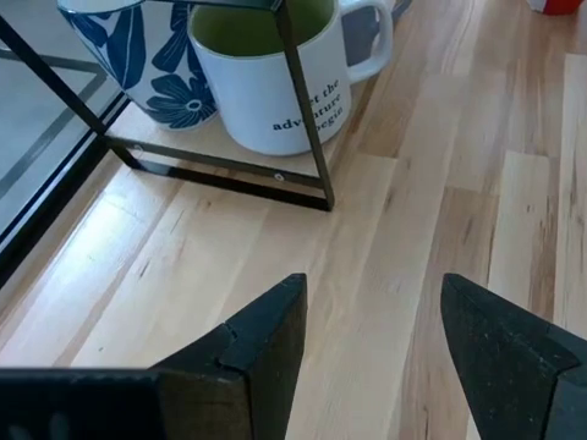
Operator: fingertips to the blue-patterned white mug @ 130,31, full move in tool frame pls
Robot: left: 13.9 cm, then up: 8.4 cm, then forward: 16.4 cm
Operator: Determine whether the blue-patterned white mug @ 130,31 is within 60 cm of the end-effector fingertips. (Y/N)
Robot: Y
